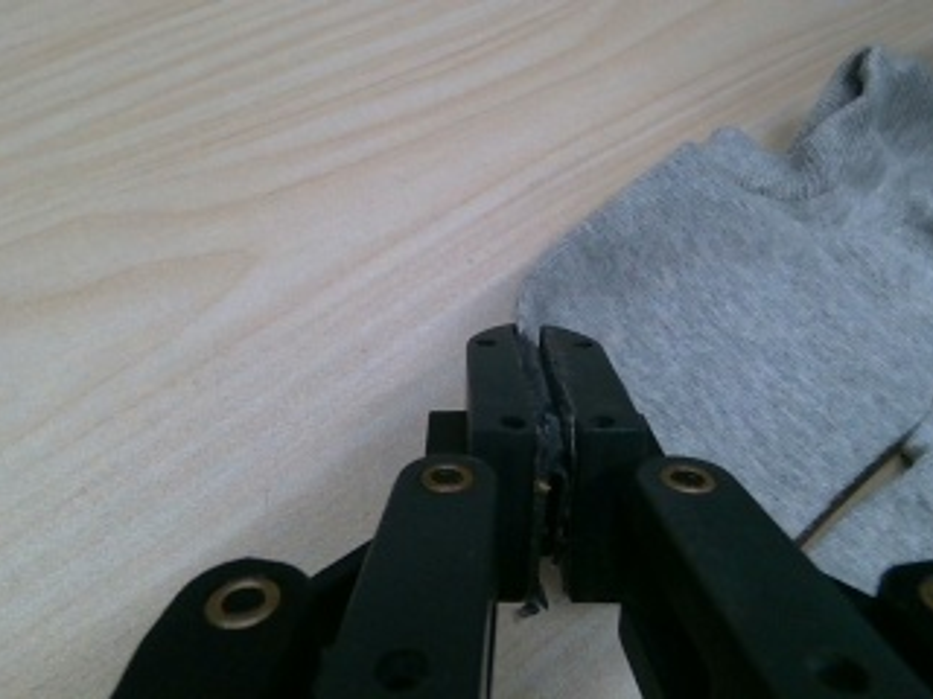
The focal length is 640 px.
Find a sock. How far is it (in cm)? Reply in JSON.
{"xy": [785, 283], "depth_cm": 13.4}
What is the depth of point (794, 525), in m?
0.10
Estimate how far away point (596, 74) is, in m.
0.18
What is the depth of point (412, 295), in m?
0.14
